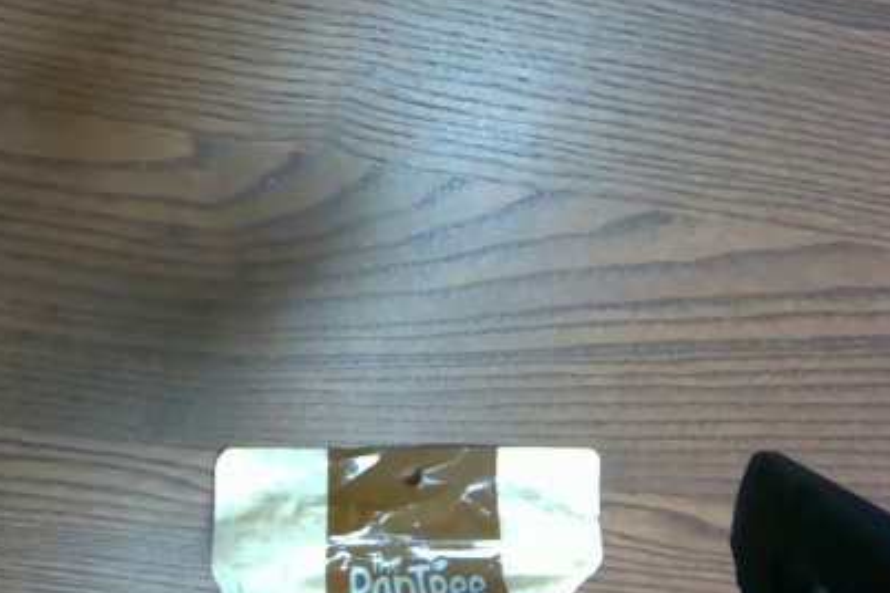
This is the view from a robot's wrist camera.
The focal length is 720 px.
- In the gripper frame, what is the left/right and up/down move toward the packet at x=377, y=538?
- 1.4 centimeters right and 15.7 centimeters down.
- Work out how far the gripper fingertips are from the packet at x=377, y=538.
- 20.4 centimeters.
